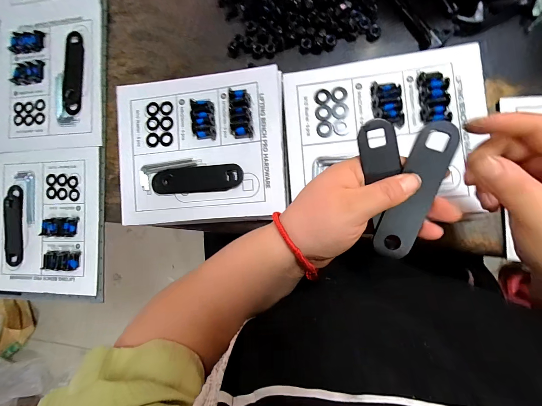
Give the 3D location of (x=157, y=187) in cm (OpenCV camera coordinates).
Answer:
(-15.2, -2.1, 33.9)

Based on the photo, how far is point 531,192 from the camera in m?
0.161

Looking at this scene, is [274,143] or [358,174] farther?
[274,143]

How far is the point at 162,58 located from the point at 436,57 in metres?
0.376

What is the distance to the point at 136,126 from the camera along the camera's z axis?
1.139 ft

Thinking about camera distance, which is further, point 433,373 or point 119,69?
point 119,69

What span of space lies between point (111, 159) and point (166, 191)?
0.426 feet

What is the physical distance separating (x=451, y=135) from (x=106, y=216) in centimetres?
44.7

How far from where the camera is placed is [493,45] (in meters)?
0.314

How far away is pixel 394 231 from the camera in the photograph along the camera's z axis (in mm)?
208

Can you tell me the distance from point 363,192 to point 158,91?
308 millimetres

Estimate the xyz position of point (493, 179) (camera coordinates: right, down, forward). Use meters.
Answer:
(0.151, -0.016, 0.172)

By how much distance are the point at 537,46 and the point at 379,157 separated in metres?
0.298

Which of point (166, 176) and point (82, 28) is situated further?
point (82, 28)

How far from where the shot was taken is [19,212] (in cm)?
40.8

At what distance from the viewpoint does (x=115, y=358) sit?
0.656 ft

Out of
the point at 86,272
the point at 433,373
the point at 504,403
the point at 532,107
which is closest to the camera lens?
the point at 504,403

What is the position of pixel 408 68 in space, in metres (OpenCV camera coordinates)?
(0.165, -0.162, 0.303)

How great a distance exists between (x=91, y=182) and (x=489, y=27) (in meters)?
0.581

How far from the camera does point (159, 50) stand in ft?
1.285

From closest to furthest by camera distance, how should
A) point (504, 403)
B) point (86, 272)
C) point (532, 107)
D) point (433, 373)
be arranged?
point (504, 403), point (433, 373), point (532, 107), point (86, 272)

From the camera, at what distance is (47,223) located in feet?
1.281

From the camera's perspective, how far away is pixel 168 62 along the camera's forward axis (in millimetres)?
387
